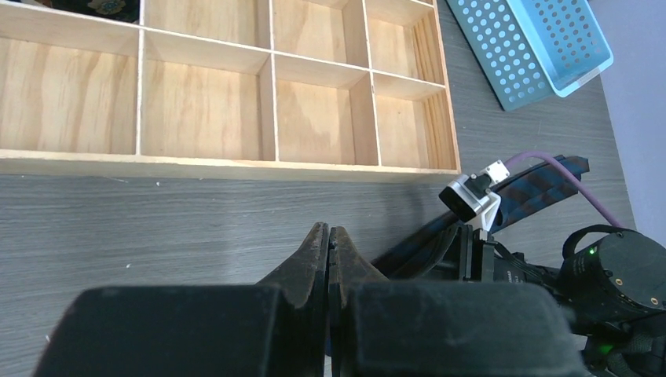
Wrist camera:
Query: Robot, how far are your fingertips from the light wooden tray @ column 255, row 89? Measure in cm. Round it. Leave out the unit.
Result: 25
